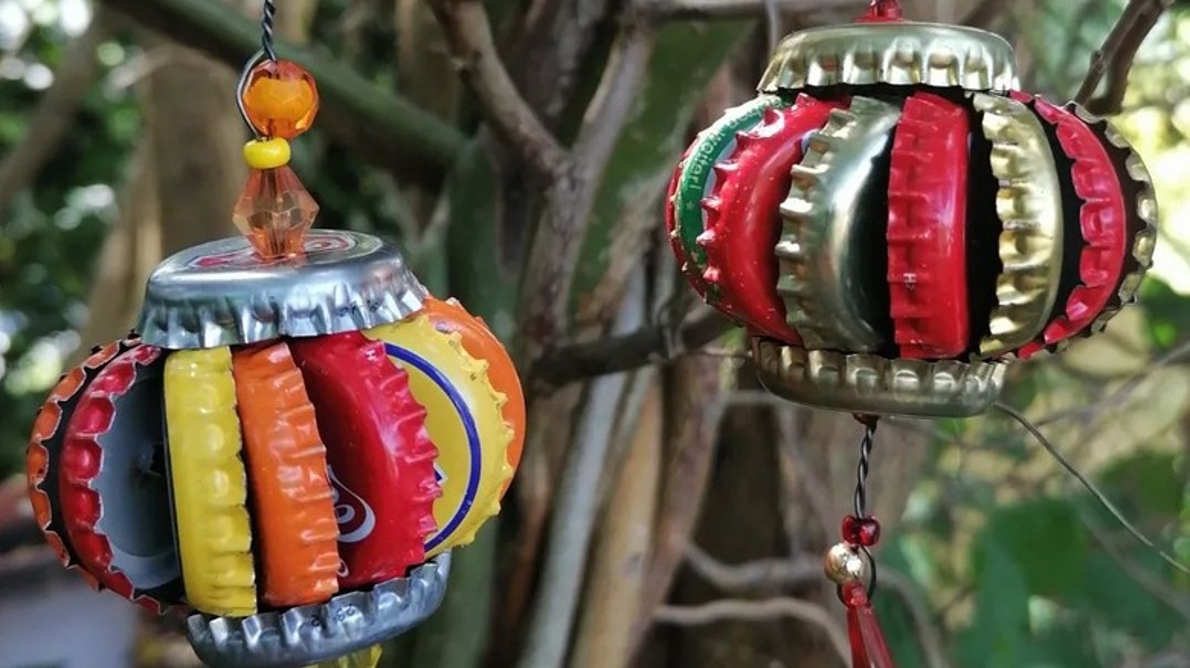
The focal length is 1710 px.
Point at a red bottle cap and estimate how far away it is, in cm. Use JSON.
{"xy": [369, 455], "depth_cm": 19.5}
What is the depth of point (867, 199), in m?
0.210
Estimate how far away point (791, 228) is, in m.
0.210
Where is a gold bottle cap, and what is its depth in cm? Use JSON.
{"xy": [1021, 224], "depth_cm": 20.6}
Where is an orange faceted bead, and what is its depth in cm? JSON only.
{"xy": [275, 212], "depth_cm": 21.0}
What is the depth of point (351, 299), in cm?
20.1
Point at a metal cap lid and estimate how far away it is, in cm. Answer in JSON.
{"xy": [275, 292], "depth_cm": 19.8}
